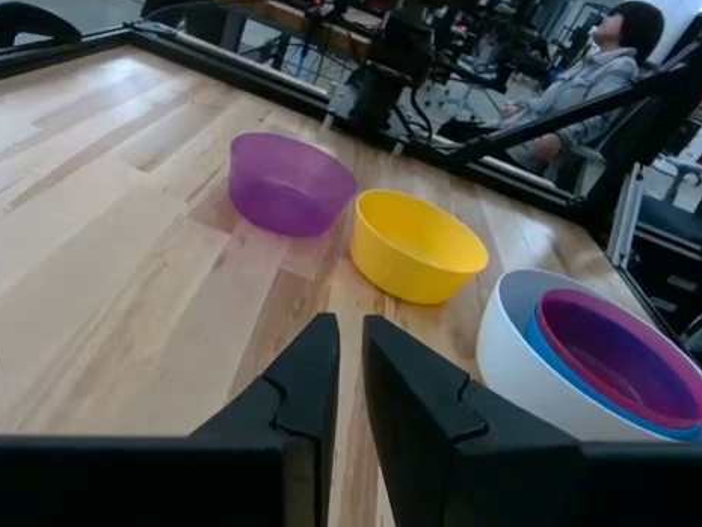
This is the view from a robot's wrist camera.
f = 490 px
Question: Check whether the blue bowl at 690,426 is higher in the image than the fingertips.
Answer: No.

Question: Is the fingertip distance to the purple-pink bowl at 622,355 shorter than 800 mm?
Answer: Yes.

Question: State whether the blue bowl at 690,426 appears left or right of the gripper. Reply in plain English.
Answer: With the gripper as reference, the blue bowl at 690,426 sits to the right.

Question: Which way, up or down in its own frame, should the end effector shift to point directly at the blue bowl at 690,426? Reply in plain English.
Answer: In the tool frame, pointing straight at the blue bowl at 690,426 requires the gripper to move down.

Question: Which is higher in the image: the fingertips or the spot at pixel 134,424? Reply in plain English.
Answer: In the image, the fingertips appear higher than the spot at pixel 134,424.

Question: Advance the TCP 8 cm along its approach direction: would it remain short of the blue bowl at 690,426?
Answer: Yes.

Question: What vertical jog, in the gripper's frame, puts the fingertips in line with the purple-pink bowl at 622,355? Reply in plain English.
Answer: The up/down move of the end effector in its own frame that lines it up with the purple-pink bowl at 622,355 is 144 mm down.

